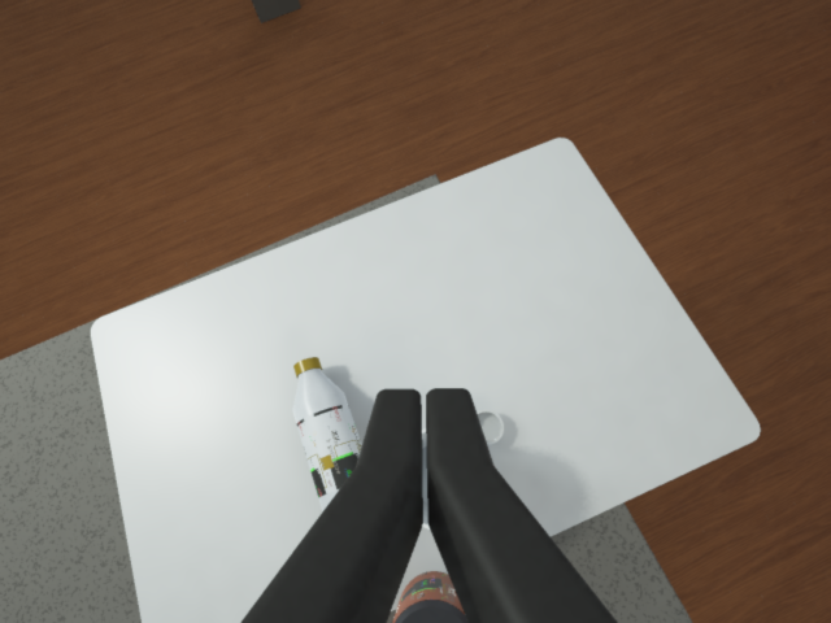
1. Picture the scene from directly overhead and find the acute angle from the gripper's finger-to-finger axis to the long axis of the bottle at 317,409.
69°
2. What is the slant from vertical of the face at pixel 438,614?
88°
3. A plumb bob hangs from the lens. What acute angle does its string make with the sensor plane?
71°
